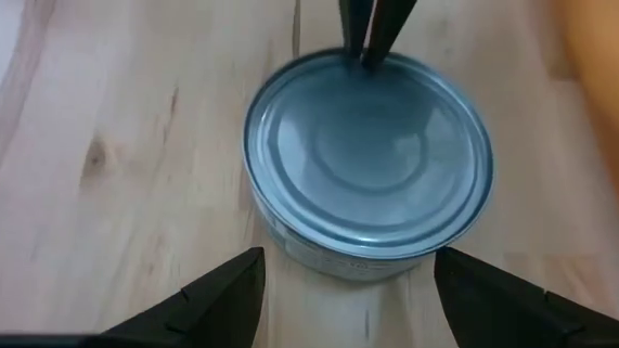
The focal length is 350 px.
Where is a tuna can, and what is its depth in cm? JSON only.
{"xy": [366, 145], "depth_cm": 12.1}
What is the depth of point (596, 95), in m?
0.17
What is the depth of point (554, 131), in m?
0.17
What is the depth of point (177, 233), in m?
0.14
